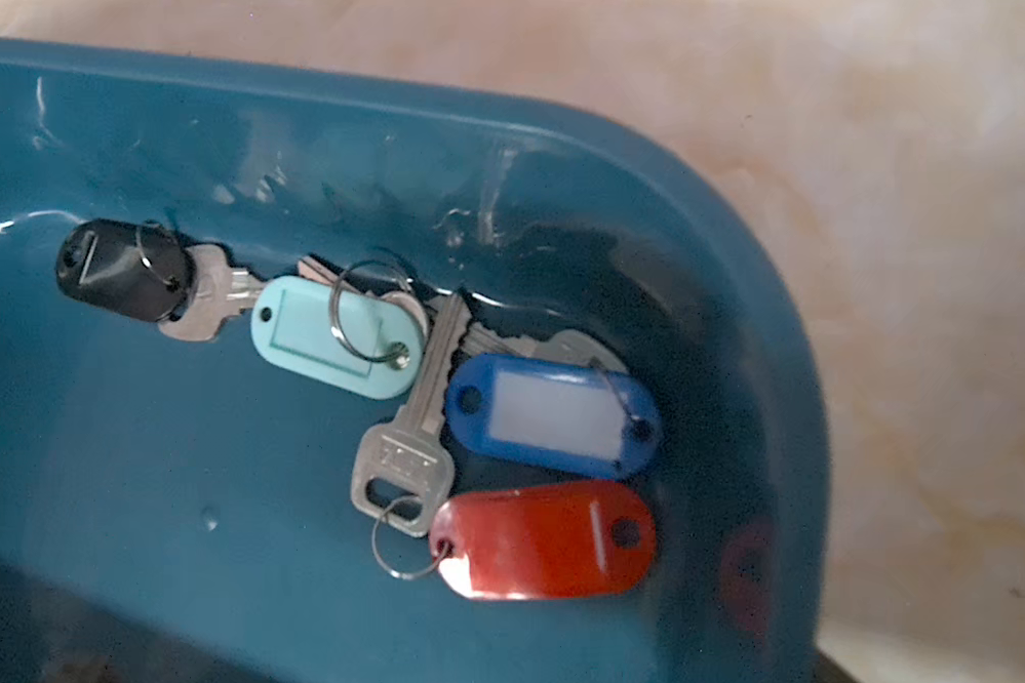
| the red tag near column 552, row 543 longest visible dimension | 4.7 centimetres |
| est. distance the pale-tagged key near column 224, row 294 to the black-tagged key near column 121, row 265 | 3.0 centimetres |
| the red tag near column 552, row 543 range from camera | 15.1 centimetres |
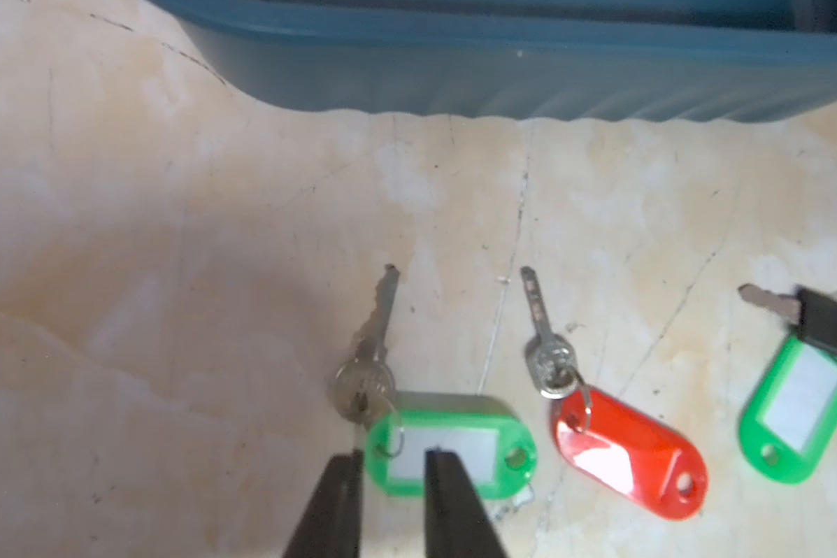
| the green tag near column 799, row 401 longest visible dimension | 4.2 centimetres |
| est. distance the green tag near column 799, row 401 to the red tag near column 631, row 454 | 5.9 centimetres |
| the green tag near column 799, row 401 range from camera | 14.8 centimetres |
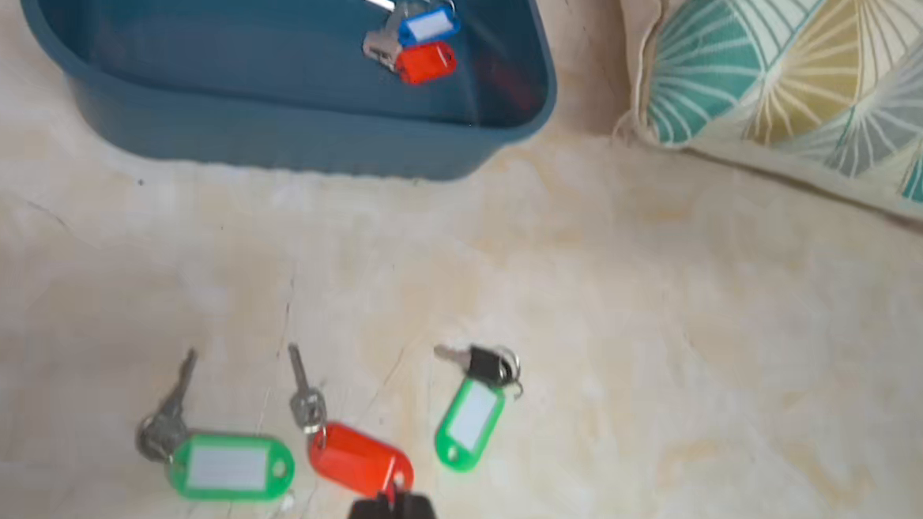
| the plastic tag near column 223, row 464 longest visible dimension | 4.9 centimetres |
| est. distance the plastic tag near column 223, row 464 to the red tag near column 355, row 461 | 5.5 centimetres |
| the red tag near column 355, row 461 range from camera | 23.1 centimetres |
